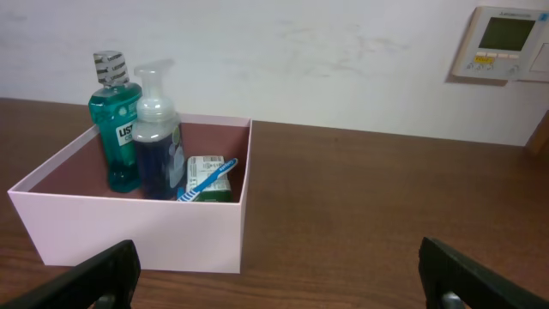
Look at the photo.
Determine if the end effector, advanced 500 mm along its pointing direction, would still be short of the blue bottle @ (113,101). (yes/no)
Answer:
no
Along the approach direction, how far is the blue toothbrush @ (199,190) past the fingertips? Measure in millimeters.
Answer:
approx. 226 mm
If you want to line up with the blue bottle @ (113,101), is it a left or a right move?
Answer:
left
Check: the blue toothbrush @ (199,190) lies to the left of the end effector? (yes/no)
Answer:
yes
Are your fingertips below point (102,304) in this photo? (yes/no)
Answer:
no
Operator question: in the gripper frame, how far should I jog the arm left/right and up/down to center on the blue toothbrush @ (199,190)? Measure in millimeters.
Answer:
92 mm left and 115 mm down
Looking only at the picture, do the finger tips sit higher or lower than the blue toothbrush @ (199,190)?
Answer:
lower
